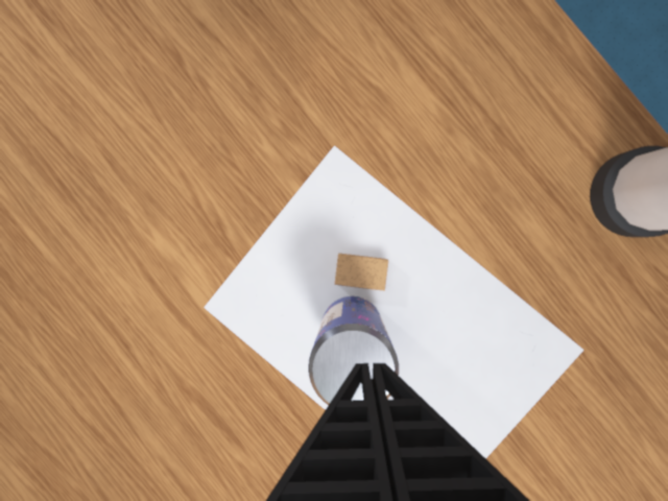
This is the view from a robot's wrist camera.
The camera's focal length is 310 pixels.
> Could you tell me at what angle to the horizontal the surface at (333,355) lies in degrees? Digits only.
0
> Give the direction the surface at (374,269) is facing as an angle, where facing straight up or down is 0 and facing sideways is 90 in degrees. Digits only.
0
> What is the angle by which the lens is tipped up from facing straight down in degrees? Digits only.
3
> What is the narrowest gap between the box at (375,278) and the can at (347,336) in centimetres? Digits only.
1
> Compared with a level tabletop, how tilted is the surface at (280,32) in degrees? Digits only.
0
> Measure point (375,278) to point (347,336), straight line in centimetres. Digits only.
11
